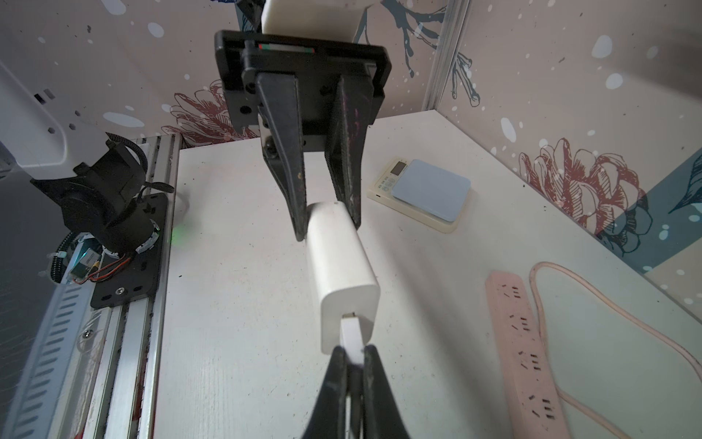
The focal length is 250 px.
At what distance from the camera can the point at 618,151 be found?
0.444 meters

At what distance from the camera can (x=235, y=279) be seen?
36.3 cm

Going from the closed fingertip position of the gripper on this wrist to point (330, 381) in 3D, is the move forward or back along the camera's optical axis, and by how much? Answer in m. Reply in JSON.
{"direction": "back", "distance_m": 0.021}

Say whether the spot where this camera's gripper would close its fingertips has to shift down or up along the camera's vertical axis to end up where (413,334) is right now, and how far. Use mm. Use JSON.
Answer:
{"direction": "down", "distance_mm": 94}

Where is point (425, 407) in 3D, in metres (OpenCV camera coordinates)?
(0.082, 0.199, 0.276)

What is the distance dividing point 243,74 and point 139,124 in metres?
0.623

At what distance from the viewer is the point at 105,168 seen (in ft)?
0.957

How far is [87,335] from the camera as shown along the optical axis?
0.988 feet

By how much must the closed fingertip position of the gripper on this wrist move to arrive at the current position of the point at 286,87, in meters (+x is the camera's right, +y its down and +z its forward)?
(-0.035, -0.113, 0.033)

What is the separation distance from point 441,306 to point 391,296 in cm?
7.3

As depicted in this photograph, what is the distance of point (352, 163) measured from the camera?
13.9cm

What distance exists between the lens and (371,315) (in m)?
0.109

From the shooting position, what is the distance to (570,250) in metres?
0.433

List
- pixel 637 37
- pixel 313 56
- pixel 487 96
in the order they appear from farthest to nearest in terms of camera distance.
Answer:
1. pixel 487 96
2. pixel 637 37
3. pixel 313 56

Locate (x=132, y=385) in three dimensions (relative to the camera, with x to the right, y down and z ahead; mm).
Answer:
(-245, 175, 274)

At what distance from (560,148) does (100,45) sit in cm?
92.9

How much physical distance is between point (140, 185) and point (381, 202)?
37.7 cm

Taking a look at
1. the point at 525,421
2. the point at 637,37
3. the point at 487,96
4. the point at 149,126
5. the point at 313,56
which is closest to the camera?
the point at 313,56

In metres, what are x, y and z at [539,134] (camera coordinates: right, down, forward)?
(0.423, -0.174, 0.555)

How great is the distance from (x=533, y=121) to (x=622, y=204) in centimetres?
22.9

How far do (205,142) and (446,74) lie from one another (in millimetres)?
710

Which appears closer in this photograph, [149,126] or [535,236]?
[535,236]

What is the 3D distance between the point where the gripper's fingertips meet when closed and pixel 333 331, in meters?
0.016

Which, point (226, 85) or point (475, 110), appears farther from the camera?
point (475, 110)

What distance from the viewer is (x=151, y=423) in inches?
10.07

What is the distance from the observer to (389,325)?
332 mm
